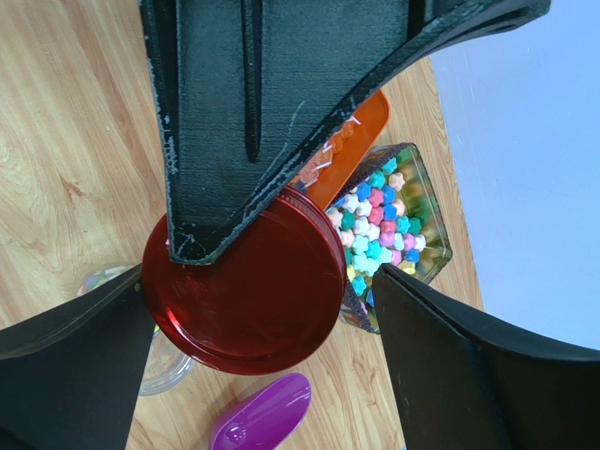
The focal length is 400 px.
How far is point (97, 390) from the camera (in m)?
0.10
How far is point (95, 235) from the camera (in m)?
0.34
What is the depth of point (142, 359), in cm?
12.8
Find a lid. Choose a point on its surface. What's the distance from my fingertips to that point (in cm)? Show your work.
Where the fingertips would meet: at (265, 270), depth ≈ 14.9 cm
Lid: at (247, 290), depth ≈ 12.1 cm
Ahead = object depth - fingertip depth = 12.1 - 14.9 = -2.8 cm
Right of the fingertips ≈ -0.5 cm
Down from the fingertips ≈ 0.3 cm
Straight-line distance = sqrt(ahead^2 + right^2 + down^2) = sqrt((-2.8)^2 + (-0.5)^2 + 0.3^2) = 2.9 cm
